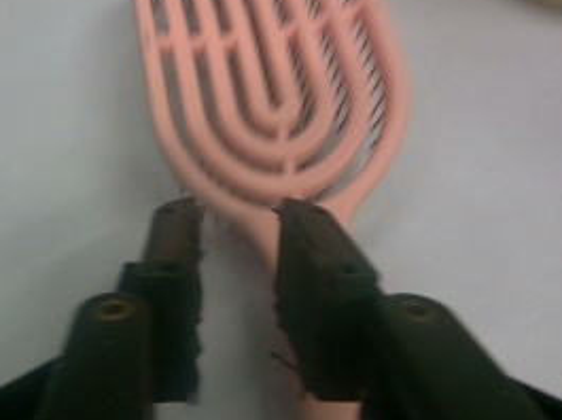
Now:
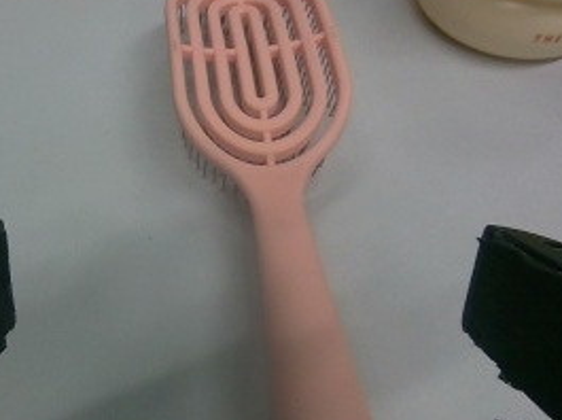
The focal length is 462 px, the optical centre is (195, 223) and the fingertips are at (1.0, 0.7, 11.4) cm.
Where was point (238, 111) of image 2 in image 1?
[245, 131]
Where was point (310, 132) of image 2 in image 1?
[352, 155]
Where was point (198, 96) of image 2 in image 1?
[186, 113]
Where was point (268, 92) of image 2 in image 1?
[286, 98]
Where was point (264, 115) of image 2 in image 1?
[282, 134]
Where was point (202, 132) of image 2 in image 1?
[196, 167]
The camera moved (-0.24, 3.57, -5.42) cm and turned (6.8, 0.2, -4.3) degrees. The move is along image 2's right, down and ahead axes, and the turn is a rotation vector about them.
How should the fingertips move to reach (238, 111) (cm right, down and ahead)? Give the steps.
Match in image 1: (245, 131)
Lens distortion: small
Without the rotation = (245, 131) rotated by (-6.8, -0.2, 4.3) degrees = (247, 191)
Disparity in y = 191 − 111 = 80 px
Pixels from centre = 191 − 223 = -32 px
Depth = (focal length × move down − pixels from centre × move ahead) ÷ disparity = (462 × 3.57 − (-32) × (-5.42)) ÷ 80 = (1649.34 − 173.44) ÷ 80 = 1475.9 ÷ 80 = 18.4 cm
Right of the camera = (x − centre x) × depth ÷ focal length = (238 − 195) × 18.4 ÷ 462 = 1.7 cm
Down from the camera = (y − centre y) × depth ÷ focal length = (111 − 223) × 18.4 ÷ 462 = -4.5 cm
Offset = (right, down, depth) − fingertips = (1.7, -4.5, 18.4) − (1.0, 0.7, 11.4) = (0.7, -5.2, 7.0) cm
Would closing now pinch that exact spot? no
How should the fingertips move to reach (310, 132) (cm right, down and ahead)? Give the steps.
Match in image 1: (352, 155)
Lens distortion: small
Without the rotation = (352, 155) rotated by (-6.8, -0.2, 4.3) degrees = (351, 222)
Disparity in y = 222 − 132 = 90 px
Pixels from centre = 222 − 223 = -1 px
Depth = (focal length × move down − pixels from centre × move ahead) ÷ disparity = (462 × 3.57 − (-1) × (-5.42)) ÷ 90 = (1649.34 − 5.42) ÷ 90 = 1643.92 ÷ 90 = 18.3 cm
Right of the camera = (x − centre x) × depth ÷ focal length = (310 − 195) × 18.3 ÷ 462 = 4.6 cm
Down from the camera = (y − centre y) × depth ÷ focal length = (132 − 223) × 18.3 ÷ 462 = -3.6 cm
Offset = (right, down, depth) − fingertips = (4.6, -3.6, 18.3) − (1.0, 0.7, 11.4) = (3.6, -4.3, 6.9) cm
Would closing now pinch that exact spot? no
